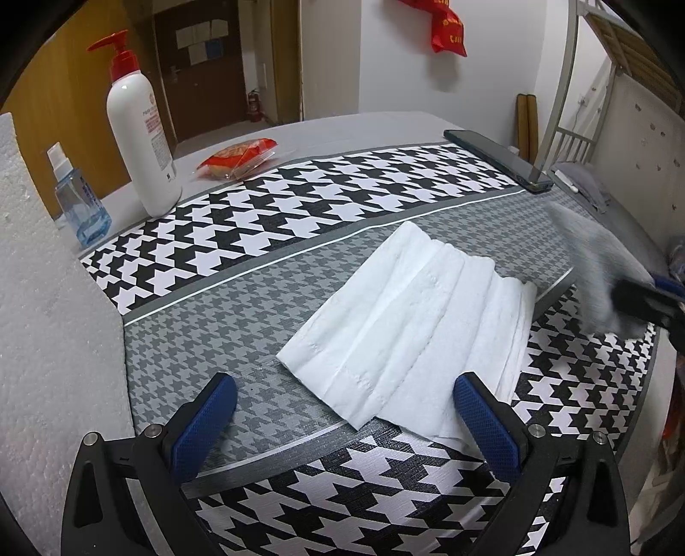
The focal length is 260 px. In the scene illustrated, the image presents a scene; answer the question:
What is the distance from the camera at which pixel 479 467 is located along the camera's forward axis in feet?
0.291

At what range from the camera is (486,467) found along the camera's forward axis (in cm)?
8.8

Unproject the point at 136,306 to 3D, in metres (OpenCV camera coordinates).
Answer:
(-0.143, 0.006, 0.140)

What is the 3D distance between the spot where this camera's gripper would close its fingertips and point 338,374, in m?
0.019

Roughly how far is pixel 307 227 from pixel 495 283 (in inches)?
5.21

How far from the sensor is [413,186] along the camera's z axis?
0.718 feet

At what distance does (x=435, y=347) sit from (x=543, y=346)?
0.075 m

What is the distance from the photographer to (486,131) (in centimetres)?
136.4

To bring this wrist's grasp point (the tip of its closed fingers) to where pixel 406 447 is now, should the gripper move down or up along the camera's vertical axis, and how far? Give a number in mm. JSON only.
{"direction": "down", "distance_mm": 29}

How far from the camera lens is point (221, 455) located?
93 millimetres

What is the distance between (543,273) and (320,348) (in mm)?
173

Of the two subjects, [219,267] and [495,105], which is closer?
[219,267]

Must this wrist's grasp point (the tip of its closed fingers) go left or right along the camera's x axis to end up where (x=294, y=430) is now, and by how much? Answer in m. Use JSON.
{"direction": "left", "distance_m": 0.021}

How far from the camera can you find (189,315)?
13.7 centimetres

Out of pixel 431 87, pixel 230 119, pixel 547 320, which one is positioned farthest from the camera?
pixel 230 119

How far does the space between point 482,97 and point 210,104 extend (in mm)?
3093

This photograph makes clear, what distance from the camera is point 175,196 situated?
0.674 ft

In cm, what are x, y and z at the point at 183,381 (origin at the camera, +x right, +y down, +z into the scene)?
(-8.3, 4.3, 11.3)

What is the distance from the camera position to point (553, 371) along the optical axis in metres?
0.114

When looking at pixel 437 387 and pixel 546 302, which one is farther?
pixel 546 302

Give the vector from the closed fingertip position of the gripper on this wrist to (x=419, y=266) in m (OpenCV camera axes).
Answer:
(0.043, -0.053, 0.014)

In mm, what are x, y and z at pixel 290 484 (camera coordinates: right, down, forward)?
(-22, 77, 88)

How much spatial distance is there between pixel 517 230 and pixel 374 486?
21.7 cm

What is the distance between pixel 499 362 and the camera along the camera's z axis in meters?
0.117

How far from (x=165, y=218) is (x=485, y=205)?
0.298 m

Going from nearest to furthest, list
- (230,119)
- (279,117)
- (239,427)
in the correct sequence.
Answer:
(239,427), (279,117), (230,119)

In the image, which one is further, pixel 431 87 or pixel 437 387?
pixel 431 87
